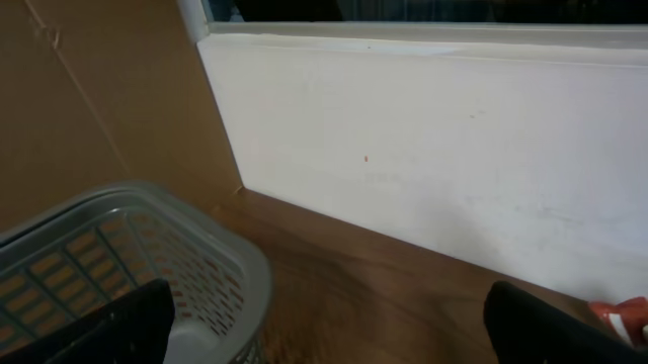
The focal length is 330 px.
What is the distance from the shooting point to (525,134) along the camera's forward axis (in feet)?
1.349

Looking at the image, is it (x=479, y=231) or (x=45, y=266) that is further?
(x=479, y=231)

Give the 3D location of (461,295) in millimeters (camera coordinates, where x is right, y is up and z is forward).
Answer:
(218, -183, 529)

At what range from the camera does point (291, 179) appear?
0.714 meters

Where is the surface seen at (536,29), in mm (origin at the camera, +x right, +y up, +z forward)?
(242, 176, 374)

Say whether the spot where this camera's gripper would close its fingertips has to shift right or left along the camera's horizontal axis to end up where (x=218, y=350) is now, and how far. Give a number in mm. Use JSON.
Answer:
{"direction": "left", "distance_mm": 70}

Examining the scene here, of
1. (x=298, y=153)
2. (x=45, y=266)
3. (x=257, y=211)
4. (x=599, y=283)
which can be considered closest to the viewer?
(x=45, y=266)

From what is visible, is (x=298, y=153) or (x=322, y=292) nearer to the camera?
(x=322, y=292)

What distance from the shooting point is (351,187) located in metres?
0.632

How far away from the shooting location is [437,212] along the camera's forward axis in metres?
0.556

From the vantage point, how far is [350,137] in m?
0.562

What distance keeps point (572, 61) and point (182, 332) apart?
61.9 cm

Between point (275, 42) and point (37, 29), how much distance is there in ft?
1.038

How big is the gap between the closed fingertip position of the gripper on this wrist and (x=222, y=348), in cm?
15.7

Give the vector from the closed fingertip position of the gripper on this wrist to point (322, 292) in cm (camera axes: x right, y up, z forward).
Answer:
(-0.6, -15.5, 46.8)

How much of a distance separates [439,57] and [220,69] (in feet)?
1.361

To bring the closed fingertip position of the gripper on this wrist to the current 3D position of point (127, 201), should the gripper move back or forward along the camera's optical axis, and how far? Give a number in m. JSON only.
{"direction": "forward", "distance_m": 0.288}

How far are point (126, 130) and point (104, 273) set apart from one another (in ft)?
0.841

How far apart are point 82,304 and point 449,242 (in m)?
0.548

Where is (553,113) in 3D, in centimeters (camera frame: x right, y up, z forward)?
(26.6, 8.1, 38.2)

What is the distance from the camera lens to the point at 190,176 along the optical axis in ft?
2.266

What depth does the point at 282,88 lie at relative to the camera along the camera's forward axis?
577 mm

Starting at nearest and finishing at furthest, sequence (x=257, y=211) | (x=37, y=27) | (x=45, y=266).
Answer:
(x=45, y=266) → (x=37, y=27) → (x=257, y=211)

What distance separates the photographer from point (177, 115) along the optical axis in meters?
0.627

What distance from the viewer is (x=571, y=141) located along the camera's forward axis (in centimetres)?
38.8

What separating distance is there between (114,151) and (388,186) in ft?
1.540

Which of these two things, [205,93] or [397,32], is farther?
[205,93]
